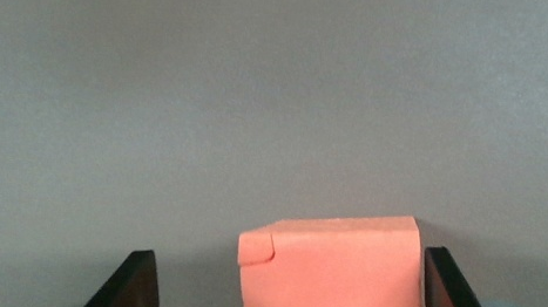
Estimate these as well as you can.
lateral correction for the orange block = Right
